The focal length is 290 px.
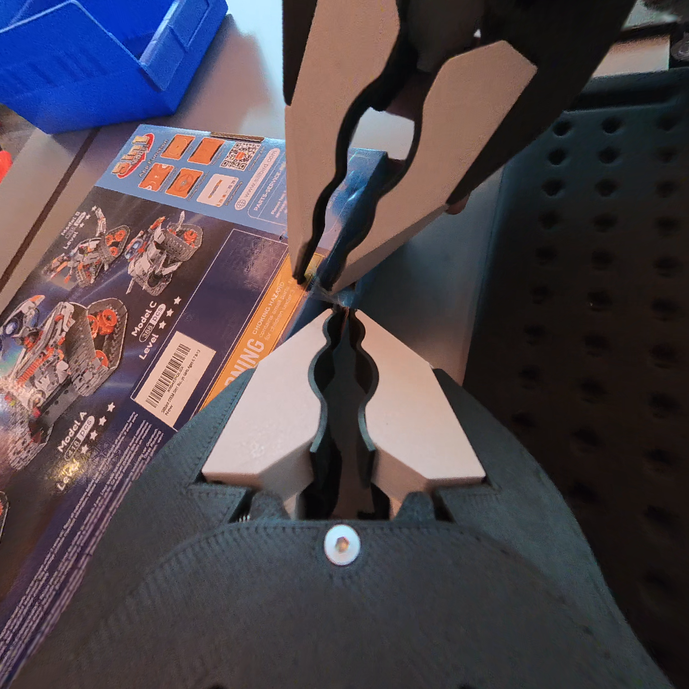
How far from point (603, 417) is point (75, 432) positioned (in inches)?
9.68

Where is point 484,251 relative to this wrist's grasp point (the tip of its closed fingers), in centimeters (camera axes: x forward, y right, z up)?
(2.9, 8.8, 4.3)

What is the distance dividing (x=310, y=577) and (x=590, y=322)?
0.508 feet

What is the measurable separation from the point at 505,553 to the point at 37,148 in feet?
2.272

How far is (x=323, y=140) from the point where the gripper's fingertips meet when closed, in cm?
7.6

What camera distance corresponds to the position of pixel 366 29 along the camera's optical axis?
0.270ft

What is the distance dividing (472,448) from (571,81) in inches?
4.15

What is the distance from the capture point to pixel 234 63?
1.107 feet

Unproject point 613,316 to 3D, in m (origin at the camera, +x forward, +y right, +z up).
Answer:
(0.131, 0.122, 0.013)

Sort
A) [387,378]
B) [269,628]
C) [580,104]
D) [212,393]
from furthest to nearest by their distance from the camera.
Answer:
[580,104] > [212,393] > [387,378] > [269,628]

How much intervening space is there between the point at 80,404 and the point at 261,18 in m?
0.473

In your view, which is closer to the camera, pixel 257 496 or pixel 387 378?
pixel 257 496

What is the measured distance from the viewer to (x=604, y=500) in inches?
4.43

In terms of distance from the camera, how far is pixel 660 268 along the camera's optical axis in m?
0.132

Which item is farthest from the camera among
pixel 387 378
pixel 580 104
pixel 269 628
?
pixel 580 104

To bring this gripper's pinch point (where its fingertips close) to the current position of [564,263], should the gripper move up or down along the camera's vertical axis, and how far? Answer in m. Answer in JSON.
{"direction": "up", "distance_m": 0.025}

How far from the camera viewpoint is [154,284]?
0.546 feet

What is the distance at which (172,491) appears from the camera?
61 millimetres

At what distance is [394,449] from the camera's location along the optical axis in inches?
2.73

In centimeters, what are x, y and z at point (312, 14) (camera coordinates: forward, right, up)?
(8.3, -0.9, 9.5)

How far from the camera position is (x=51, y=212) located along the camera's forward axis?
0.355 metres

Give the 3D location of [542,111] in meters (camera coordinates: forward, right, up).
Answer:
(0.086, 0.059, 0.069)

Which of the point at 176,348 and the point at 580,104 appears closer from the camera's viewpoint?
the point at 176,348

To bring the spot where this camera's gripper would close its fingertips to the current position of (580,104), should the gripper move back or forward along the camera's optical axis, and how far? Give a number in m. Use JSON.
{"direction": "forward", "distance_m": 0.023}

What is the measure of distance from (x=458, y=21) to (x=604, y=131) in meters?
0.129

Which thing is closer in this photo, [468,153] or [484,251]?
[468,153]

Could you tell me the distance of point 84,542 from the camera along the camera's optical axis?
0.411ft
